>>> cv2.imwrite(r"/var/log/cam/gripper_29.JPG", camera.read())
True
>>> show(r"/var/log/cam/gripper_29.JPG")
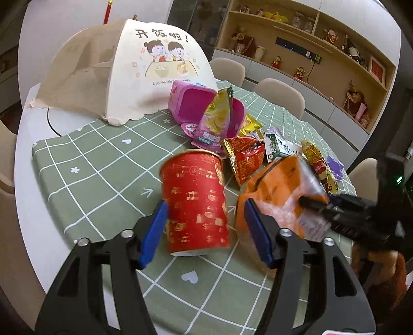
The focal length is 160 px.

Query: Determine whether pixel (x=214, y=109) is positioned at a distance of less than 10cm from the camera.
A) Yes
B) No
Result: B) No
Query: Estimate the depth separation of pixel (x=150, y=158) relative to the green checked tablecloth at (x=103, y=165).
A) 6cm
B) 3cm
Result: B) 3cm
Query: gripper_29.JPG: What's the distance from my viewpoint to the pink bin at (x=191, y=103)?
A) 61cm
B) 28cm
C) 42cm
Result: B) 28cm
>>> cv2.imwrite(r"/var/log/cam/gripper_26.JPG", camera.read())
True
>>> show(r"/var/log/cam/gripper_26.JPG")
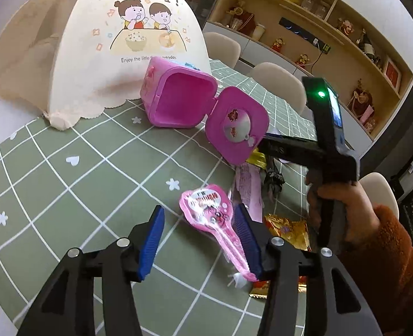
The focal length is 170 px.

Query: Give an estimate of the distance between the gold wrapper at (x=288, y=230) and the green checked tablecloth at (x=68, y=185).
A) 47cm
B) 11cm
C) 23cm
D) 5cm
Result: C) 23cm
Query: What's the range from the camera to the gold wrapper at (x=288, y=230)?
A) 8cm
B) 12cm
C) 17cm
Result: C) 17cm
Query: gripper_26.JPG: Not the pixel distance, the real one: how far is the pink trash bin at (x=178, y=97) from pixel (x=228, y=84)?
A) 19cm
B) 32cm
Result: B) 32cm
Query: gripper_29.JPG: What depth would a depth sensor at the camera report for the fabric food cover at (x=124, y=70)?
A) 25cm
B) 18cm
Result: A) 25cm
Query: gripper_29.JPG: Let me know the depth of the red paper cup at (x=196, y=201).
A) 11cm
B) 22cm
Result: A) 11cm
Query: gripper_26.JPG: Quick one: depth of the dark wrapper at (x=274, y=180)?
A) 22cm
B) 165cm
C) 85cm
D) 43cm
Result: A) 22cm
